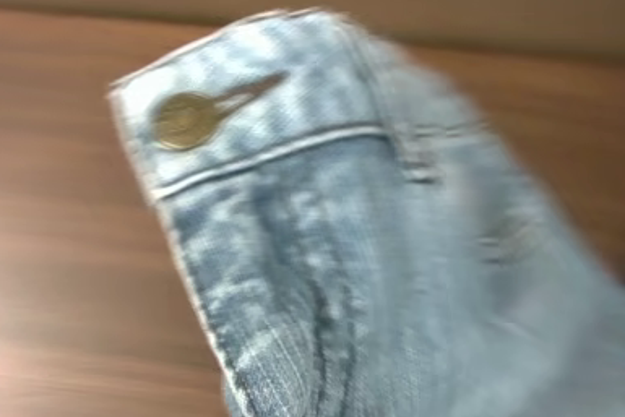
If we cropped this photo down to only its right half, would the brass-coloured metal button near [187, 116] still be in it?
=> no
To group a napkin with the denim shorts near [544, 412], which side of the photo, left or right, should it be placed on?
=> right
